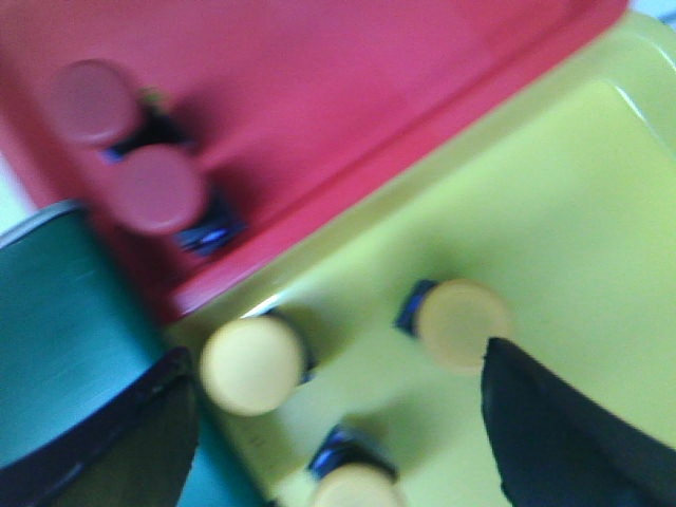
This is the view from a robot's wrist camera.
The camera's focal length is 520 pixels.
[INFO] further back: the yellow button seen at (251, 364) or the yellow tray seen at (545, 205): yellow tray
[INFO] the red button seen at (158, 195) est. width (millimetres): 39
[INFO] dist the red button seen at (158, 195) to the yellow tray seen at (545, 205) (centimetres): 20.2
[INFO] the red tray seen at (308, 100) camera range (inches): 11.6
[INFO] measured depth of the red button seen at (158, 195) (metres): 0.210
